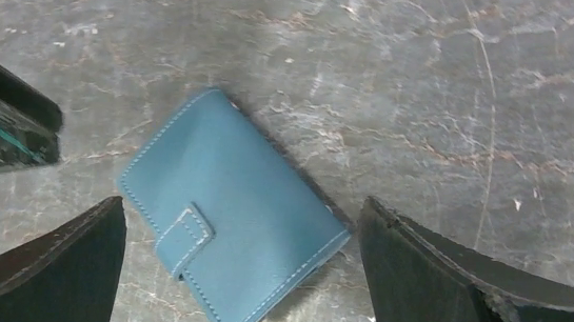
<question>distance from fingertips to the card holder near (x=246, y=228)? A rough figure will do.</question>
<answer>Roughly 6 cm</answer>
